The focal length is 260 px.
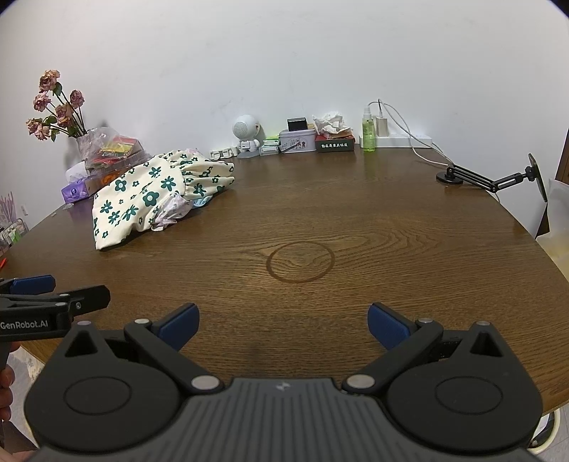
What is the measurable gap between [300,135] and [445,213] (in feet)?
1.61

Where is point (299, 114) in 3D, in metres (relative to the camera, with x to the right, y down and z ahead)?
(0.033, -0.383, 0.738)

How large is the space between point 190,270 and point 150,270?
0.214 ft

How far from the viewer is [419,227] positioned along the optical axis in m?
0.32

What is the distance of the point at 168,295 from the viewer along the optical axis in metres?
0.27

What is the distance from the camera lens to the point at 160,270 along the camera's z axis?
1.029 ft

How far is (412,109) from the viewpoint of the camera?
2.153 feet

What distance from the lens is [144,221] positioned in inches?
16.18

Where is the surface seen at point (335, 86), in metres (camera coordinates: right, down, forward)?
(0.138, -0.452, 0.671)

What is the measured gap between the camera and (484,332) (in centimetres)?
6.9

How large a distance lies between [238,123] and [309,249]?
1.866 ft

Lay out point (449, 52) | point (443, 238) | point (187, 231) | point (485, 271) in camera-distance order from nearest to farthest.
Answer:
1. point (485, 271)
2. point (443, 238)
3. point (187, 231)
4. point (449, 52)

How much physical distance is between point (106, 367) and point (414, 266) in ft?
0.90

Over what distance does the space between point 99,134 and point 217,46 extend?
537mm

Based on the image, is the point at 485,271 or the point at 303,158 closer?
the point at 485,271

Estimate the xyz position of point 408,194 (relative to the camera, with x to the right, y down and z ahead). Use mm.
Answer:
(201, -78, 408)

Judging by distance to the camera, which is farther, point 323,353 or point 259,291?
point 259,291

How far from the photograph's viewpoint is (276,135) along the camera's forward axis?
78.5cm

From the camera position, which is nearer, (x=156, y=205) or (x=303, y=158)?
(x=156, y=205)

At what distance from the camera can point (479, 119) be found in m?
0.61

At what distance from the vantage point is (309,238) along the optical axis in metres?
0.33

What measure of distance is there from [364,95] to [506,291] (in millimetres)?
672

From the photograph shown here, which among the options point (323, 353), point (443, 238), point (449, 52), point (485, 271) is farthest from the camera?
point (449, 52)
